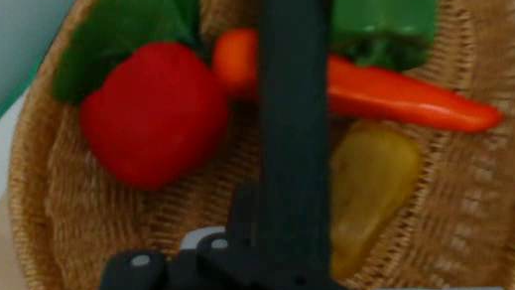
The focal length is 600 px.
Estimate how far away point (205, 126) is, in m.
0.317
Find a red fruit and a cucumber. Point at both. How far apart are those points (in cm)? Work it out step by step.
Red fruit: pixel (155, 121), depth ~ 30.5 cm
Cucumber: pixel (294, 204), depth ~ 28.3 cm
Gap across the image ~ 8.1 cm
Depth gap = 30.5 - 28.3 = 2.2 cm
Total distance = sqrt(gap across the image**2 + depth gap**2) = sqrt(8.1**2 + 2.2**2) = 8.4 cm
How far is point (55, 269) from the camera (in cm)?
30.4
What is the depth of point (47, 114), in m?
0.313
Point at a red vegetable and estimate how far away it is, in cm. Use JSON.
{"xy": [373, 92], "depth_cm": 34.8}
